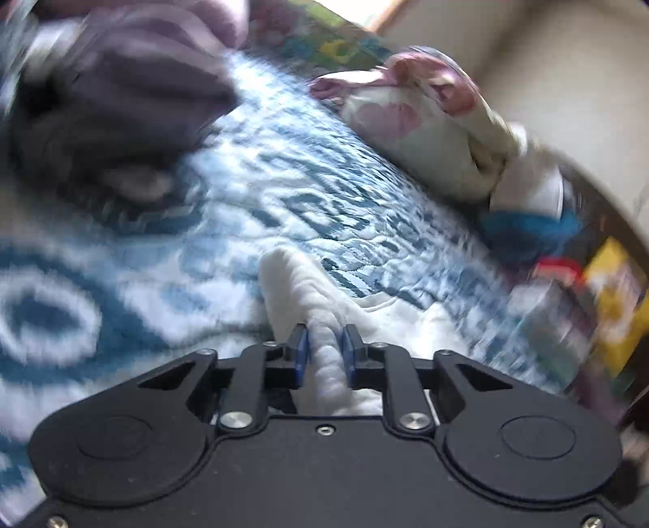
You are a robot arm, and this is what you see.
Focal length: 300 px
distance from the surface at [398, 275] to the surface at [147, 117] is roughly 13.1 inches
The camera depth at the surface at [527, 313] is 21.1 inches.
Comparing the surface at [70, 277] with the surface at [386, 120], the nearer to the camera is the surface at [70, 277].
The surface at [147, 117] has a depth from the camera of 7.7 inches.
In this image, the depth of the surface at [197, 387] is roughly 2.8 inches.
In this image, the depth of the surface at [398, 275] is roughly 15.0 inches.
The z-distance from the camera to the surface at [577, 176] is 39.7 inches.
